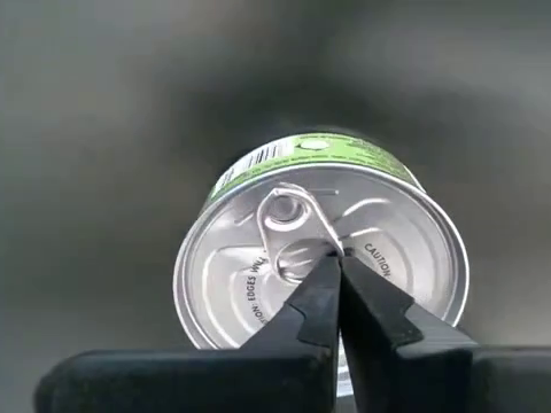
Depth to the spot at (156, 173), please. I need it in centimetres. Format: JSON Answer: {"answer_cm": 12}
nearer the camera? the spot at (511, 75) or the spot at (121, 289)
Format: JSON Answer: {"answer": "spot at (511, 75)"}
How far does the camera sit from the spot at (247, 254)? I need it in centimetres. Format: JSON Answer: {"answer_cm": 11}
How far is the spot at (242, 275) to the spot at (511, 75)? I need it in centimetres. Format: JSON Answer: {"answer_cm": 10}
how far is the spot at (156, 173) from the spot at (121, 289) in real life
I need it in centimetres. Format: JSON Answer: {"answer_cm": 5}
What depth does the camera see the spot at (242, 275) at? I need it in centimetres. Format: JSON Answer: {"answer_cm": 11}
